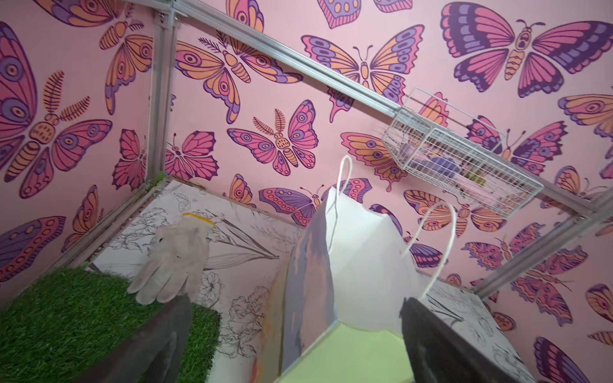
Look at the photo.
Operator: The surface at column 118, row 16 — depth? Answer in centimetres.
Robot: 34.9
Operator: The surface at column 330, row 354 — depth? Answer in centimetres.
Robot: 20.1
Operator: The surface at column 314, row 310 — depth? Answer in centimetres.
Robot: 22.0
